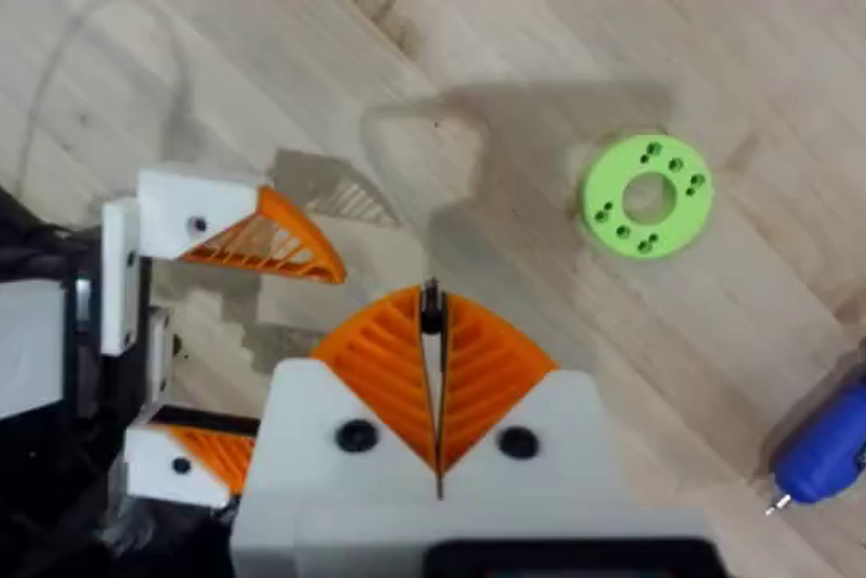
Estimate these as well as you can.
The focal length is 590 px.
(1) Let's figure out how wide the round lime-green disc is. A rough figure will do.
Solution: About 9 cm
